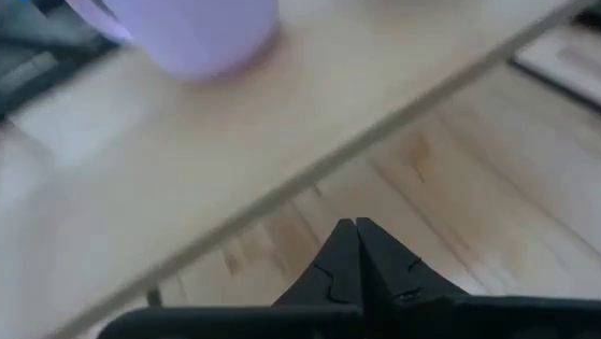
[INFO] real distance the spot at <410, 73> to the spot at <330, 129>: 4.5 cm
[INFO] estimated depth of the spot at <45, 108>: 26.3 cm
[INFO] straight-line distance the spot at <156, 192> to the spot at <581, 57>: 36.9 cm
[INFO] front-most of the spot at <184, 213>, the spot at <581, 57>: the spot at <184, 213>
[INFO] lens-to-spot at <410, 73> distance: 15.8 cm
